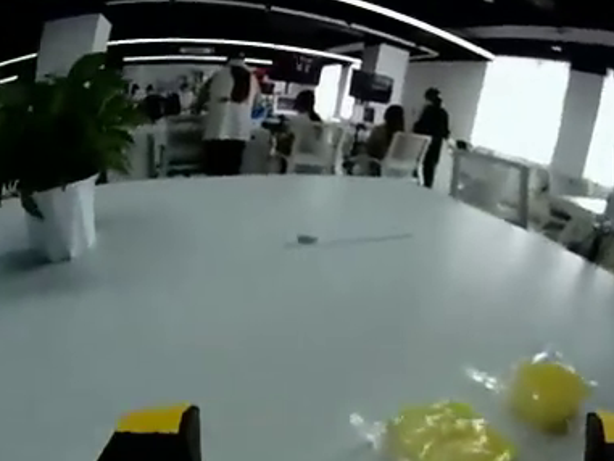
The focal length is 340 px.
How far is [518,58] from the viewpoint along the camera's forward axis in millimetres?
4179

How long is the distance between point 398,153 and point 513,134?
2.715 metres

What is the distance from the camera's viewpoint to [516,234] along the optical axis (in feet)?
2.666

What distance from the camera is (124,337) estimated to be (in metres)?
0.332

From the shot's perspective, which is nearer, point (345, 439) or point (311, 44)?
point (345, 439)

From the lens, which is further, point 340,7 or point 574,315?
point 340,7

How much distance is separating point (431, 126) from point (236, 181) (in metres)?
2.794

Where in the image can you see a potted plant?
(50, 155)

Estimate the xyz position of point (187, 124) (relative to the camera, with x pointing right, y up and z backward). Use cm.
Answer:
(-113.4, 95.3, -290.6)

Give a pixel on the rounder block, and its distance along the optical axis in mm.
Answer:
(548, 390), 230 mm

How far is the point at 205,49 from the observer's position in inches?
234.97

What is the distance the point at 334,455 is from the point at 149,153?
3.048 metres

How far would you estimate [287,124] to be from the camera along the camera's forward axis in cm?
290.3

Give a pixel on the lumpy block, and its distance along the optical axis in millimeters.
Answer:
[452, 453], 181 millimeters

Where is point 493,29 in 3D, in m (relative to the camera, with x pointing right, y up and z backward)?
(2.385, 2.906, -3.645)

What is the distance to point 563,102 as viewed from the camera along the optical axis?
3.606 meters

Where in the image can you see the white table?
(263, 316)

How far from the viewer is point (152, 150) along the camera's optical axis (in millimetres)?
2803

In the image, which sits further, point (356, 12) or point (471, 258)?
point (356, 12)

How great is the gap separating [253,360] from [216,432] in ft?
0.321

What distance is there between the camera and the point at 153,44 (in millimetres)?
5450
